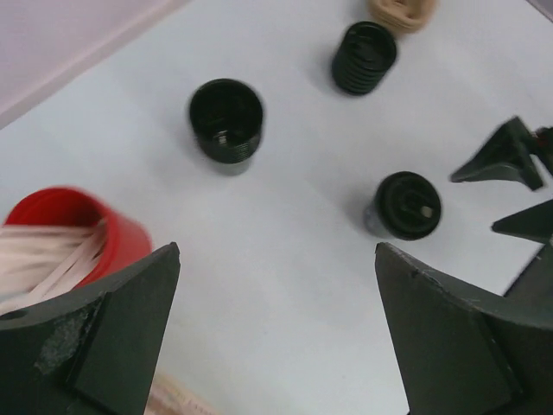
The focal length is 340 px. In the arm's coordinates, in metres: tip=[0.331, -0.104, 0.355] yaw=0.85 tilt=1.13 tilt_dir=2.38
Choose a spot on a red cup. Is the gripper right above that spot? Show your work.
Red cup: pixel (56, 207)
Where the gripper would land: (260, 282)
Error right in the image ≈ -0.230 m
Error up in the image ≈ 0.077 m
Image right, in the arm's axes = (cos(yaw), sin(yaw)) = (cos(0.85), sin(0.85)) = (0.660, 0.751)
Image up, in the arm's axes = (-sin(yaw), cos(yaw)) = (-0.751, 0.660)
Move = error right × image right + error up × image up = -0.230 × (0.660, 0.751) + 0.077 × (-0.751, 0.660) = (-0.210, -0.122) m
Goal = tip + move = (0.331, -0.104) + (-0.210, -0.122) = (0.121, -0.226) m
Length of the move = √((-0.210)² + (-0.122)²) = 0.243 m
Lined up (within 0.02 m)? 0.243 ≥ 0.02, so no
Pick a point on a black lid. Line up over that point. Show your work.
Black lid: pixel (408, 201)
Where the gripper would land: (260, 282)
Error right in the image ≈ 0.182 m
Error up in the image ≈ 0.095 m
Image right, in the arm's axes = (cos(yaw), sin(yaw)) = (cos(0.85), sin(0.85)) = (0.660, 0.751)
Image up, in the arm's axes = (-sin(yaw), cos(yaw)) = (-0.751, 0.660)
Move = error right × image right + error up × image up = 0.182 × (0.660, 0.751) + 0.095 × (-0.751, 0.660) = (0.049, 0.199) m
Goal = tip + move = (0.331, -0.104) + (0.049, 0.199) = (0.380, 0.095) m
Length of the move = √(0.049² + 0.199²) = 0.205 m
Lined up before the move (within 0.02 m)? 0.205 ≥ 0.02, so no
